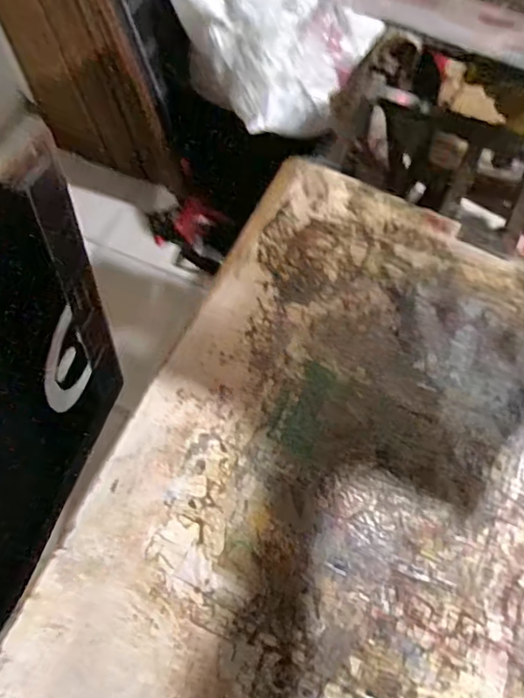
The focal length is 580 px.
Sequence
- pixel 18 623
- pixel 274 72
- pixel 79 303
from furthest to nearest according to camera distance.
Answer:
pixel 274 72
pixel 79 303
pixel 18 623

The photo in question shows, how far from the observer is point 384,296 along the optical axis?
30.37 inches

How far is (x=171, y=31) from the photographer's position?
1241mm

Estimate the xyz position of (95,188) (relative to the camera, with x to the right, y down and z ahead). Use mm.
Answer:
(-454, -439, 1567)

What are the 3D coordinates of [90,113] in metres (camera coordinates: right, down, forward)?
(-0.441, -0.606, 1.475)

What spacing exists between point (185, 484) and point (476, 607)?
0.35 meters

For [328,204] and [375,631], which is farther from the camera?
[328,204]

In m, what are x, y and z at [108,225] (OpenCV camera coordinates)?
(-0.417, -0.338, 1.563)

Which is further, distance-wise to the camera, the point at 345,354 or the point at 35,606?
the point at 345,354

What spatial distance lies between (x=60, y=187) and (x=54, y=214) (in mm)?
41

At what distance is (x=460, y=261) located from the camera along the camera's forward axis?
790mm

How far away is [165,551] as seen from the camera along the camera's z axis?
2.102ft

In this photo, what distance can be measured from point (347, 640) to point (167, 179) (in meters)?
1.22

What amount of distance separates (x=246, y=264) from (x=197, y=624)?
44.1cm

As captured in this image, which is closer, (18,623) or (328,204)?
(18,623)

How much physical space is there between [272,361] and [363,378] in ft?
0.38

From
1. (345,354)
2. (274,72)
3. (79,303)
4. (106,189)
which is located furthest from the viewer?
(106,189)

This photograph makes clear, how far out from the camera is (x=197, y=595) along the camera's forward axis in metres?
0.63

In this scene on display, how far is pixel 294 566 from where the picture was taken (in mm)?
644

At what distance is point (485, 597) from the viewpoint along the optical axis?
0.64 m

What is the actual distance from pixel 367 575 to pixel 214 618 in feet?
0.58

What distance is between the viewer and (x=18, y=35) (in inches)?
52.78

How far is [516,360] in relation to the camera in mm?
745
